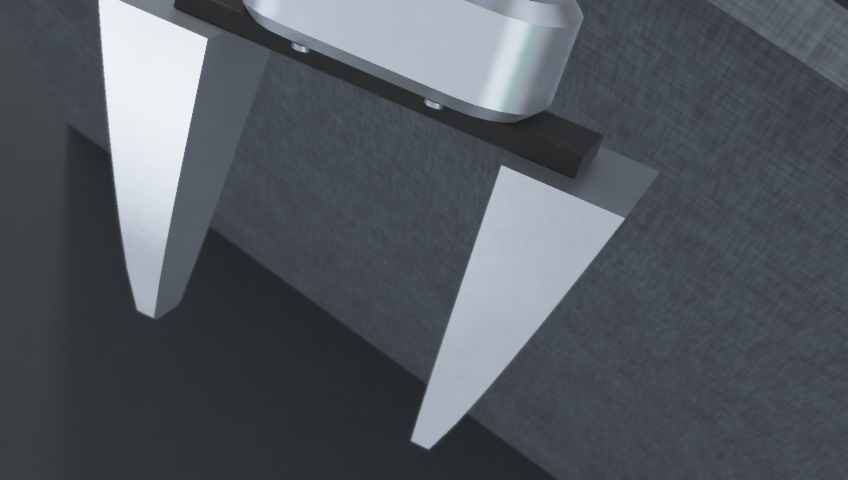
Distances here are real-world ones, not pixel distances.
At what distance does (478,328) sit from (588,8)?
14.0 cm

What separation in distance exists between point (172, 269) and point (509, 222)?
99 mm

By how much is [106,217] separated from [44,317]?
97 millimetres

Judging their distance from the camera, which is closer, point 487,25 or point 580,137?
point 487,25

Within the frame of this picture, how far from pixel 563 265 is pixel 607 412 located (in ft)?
1.82

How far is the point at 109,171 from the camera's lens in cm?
124.3

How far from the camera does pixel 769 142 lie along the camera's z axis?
1.447 feet

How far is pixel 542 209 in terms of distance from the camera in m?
0.33

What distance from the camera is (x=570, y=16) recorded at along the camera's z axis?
0.33 metres

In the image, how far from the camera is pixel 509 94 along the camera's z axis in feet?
1.06

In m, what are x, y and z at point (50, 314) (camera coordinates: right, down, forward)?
(-0.307, 0.061, 1.208)

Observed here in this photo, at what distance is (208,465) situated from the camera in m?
1.17

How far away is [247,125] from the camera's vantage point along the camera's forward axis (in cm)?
84.7

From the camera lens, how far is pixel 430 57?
32.3 cm

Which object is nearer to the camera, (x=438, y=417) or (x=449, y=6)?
(x=449, y=6)

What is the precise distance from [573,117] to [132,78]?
8.33 inches

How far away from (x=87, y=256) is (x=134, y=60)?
2.955 ft

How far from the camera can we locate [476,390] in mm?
351

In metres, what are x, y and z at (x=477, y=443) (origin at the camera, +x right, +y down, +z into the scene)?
(0.043, 0.163, 1.180)

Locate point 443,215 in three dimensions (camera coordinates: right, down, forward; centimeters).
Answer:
(1.0, -1.2, 74.0)
